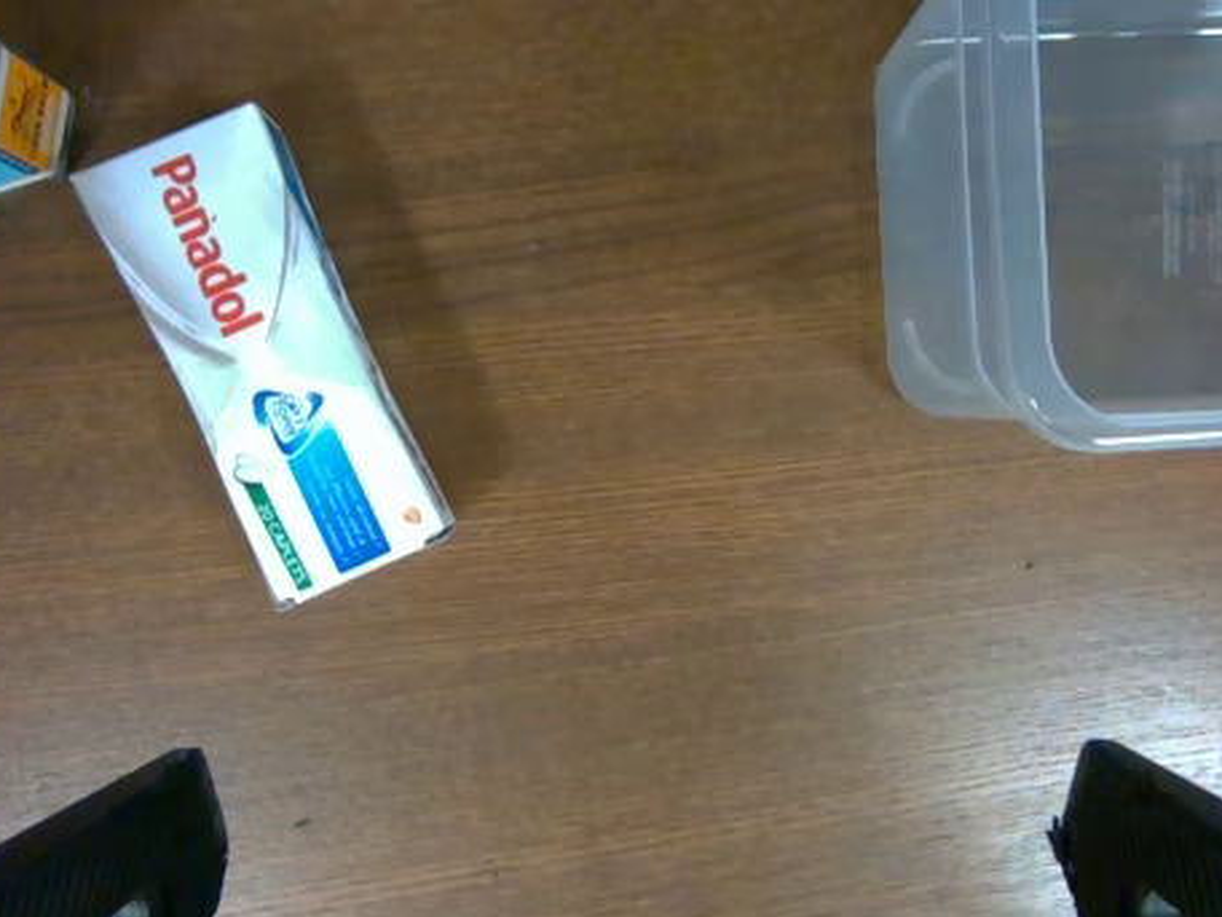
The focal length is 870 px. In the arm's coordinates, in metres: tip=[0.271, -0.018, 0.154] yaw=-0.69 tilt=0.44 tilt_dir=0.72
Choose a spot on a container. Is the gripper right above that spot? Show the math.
Container: at (1193, 175)
Going straight down, the gripper lands at: (609, 582)
Offset right in the image ≈ 0.184 m
Offset up in the image ≈ 0.129 m
Image right, in the arm's axes = (cos(yaw), sin(yaw)) = (cos(-0.69), sin(-0.69)) = (0.771, -0.637)
Image up, in the arm's axes = (-sin(yaw), cos(yaw)) = (0.637, 0.771)
Move = offset right × image right + offset up × image up = 0.184 × (0.771, -0.637) + 0.129 × (0.637, 0.771) = (0.224, -0.018) m
New position = tip + move = (0.271, -0.018) + (0.224, -0.018) = (0.495, -0.036) m
Length of the move = √(0.224² + (-0.018)²) = 0.225 m
Lined up (within 0.02 m)? 0.225 ≥ 0.02, so no
